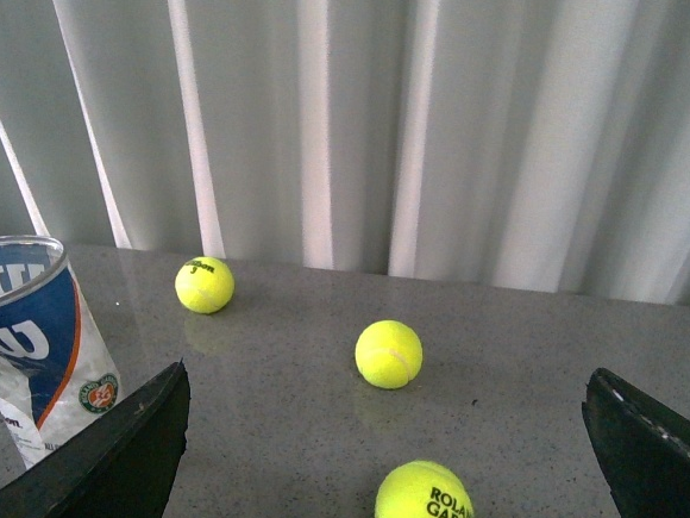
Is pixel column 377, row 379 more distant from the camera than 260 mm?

yes

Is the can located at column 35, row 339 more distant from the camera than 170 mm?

yes

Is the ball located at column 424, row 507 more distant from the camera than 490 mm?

no

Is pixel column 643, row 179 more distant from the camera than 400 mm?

yes

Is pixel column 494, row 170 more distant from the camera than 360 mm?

yes

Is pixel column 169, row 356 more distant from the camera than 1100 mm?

no

